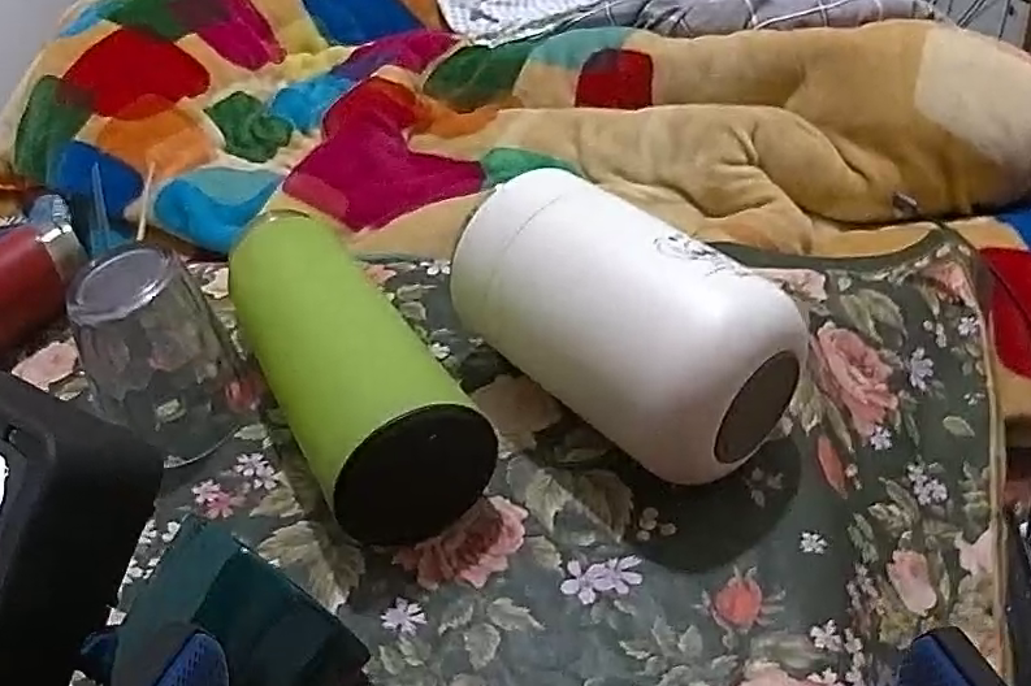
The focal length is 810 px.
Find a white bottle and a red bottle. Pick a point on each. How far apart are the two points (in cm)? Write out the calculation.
White bottle: pixel (670, 347), depth ≈ 26.1 cm
Red bottle: pixel (5, 289), depth ≈ 37.3 cm
Offset in the image plane ≈ 34.9 cm
Depth offset = 37.3 − 26.1 = 11.2 cm
Distance = √(offset in the image plane² + depth offset²) = √(34.9² + 11.2²) = 36.7 cm
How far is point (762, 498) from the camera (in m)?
0.303
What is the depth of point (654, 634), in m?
0.266
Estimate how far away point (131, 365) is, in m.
0.295
